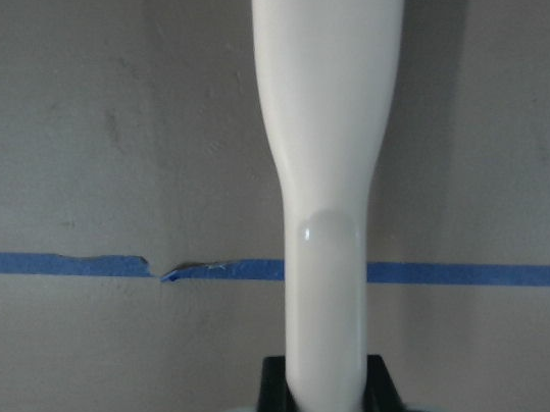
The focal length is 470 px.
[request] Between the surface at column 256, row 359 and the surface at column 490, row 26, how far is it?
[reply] about 6.5 inches
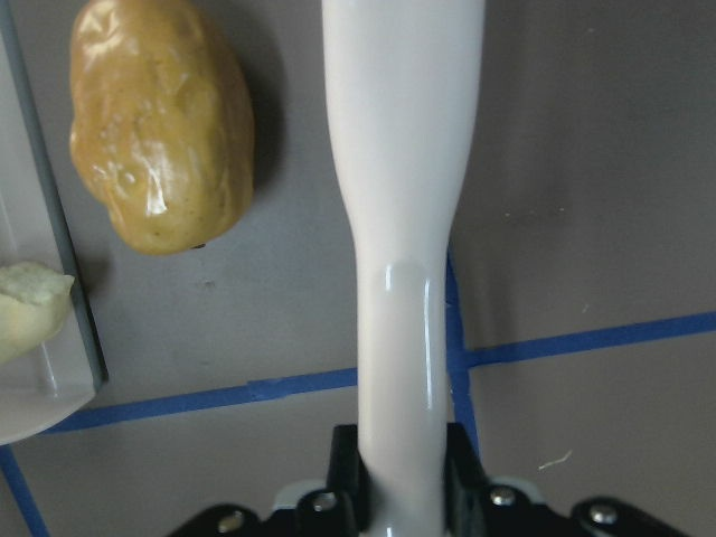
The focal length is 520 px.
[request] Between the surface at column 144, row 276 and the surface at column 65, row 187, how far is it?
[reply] about 2.0 inches
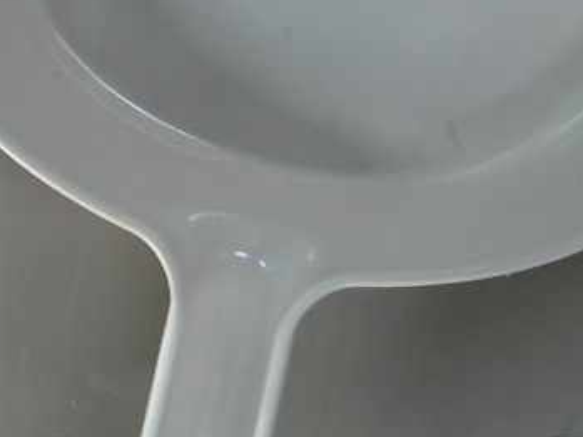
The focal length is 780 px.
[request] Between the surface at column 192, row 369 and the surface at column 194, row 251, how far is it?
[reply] about 1.3 inches
